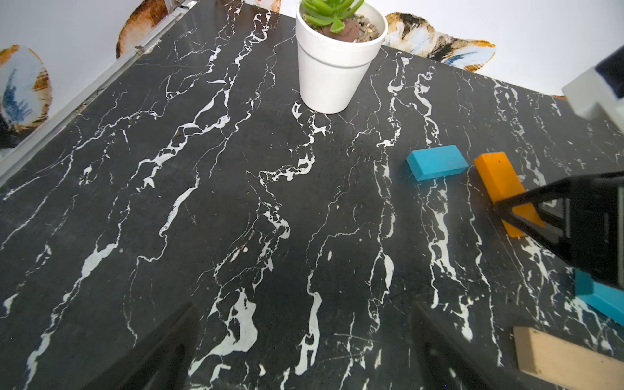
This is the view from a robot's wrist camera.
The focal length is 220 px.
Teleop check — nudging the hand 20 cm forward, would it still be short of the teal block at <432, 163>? Nope.
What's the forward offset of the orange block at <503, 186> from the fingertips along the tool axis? 13.3 cm forward.
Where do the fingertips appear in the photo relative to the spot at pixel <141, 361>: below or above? The fingertips appear above the spot at pixel <141, 361> in the photo.
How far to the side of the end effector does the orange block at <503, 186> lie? Probably 19.7 cm to the right.
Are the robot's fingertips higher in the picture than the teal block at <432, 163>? Nope.
